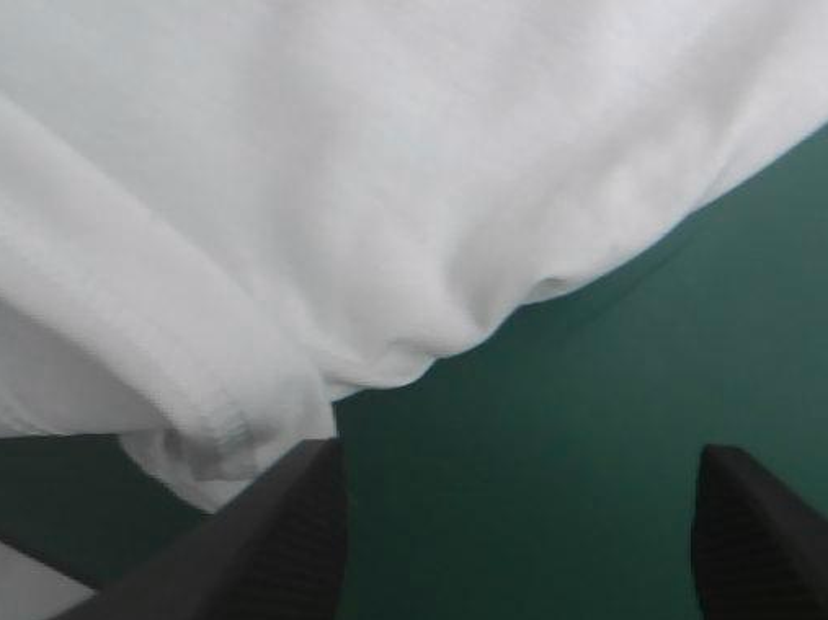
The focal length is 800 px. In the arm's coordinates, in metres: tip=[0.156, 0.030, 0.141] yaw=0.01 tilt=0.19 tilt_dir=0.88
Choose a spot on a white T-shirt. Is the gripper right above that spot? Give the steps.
White T-shirt: at (294, 162)
Spot straight below the gripper: (483, 368)
Gap right in the image ≈ -0.040 m
Gap up in the image ≈ 0.046 m
Image right, in the arm's axes = (cos(yaw), sin(yaw)) = (cos(0.01), sin(0.01)) = (1.000, 0.010)
Image up, in the arm's axes = (-sin(yaw), cos(yaw)) = (-0.010, 1.000)
Move = gap right * image right + gap up * image up = -0.040 * (1.000, 0.010) + 0.046 * (-0.010, 1.000) = (-0.040, 0.046) m
Target = tip + move = (0.156, 0.030) + (-0.040, 0.046) = (0.116, 0.076) m
Distance to move = sqrt((-0.040)^2 + 0.046^2) = 0.061 m
Lined up (within 0.02 m)? 0.061 >= 0.02, so no
